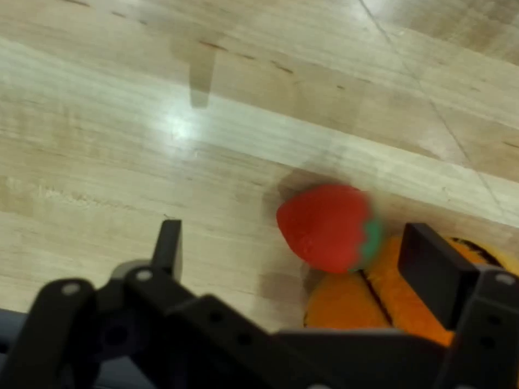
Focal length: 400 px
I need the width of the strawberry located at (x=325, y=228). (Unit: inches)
around 1.7 in

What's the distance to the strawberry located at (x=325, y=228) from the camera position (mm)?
around 192 mm

